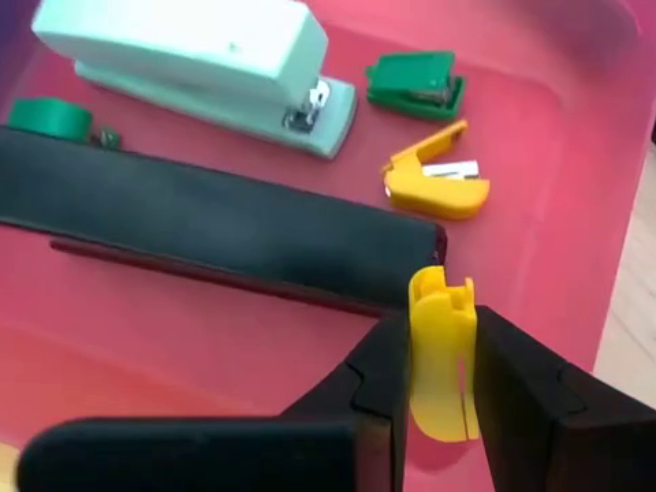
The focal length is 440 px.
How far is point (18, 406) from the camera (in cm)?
17.0
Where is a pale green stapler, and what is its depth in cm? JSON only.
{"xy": [201, 58], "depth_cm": 13.9}
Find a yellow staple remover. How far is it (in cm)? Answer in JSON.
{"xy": [442, 351], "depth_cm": 9.3}
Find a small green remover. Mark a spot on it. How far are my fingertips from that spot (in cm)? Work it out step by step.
Where the fingertips would meet: pixel (437, 324), depth ≈ 10.9 cm
Small green remover: pixel (414, 82), depth ≈ 17.0 cm
Ahead = object depth − fingertip depth = 17.0 − 10.9 = 6.1 cm
Right of the fingertips ≈ -0.3 cm
Down from the fingertips ≈ -8.3 cm
Straight-line distance = √(ahead² + right² + down²) = √(6.1² + (-0.3)² + (-8.3)²) = 10.3 cm
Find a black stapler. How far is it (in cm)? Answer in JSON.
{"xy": [201, 205], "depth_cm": 13.0}
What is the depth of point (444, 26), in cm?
18.3
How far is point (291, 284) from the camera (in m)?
0.130
